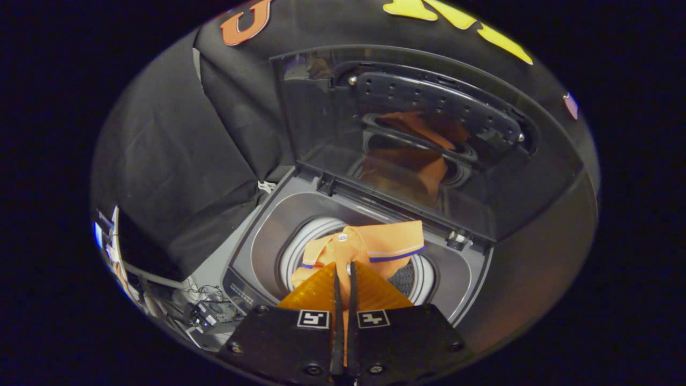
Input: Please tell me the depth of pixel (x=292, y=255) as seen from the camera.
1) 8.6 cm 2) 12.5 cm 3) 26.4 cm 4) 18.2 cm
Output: 3) 26.4 cm
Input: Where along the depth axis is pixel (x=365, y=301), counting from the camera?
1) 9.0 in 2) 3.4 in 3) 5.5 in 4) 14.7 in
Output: 2) 3.4 in
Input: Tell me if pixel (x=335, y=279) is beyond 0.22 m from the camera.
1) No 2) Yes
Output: 1) No
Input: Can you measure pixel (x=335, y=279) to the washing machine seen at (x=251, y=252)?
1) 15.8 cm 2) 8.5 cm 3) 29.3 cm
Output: 1) 15.8 cm
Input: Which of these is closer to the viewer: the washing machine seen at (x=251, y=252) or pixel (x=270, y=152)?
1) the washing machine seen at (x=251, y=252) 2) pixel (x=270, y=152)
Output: 1) the washing machine seen at (x=251, y=252)
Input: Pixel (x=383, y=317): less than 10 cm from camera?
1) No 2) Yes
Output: 2) Yes
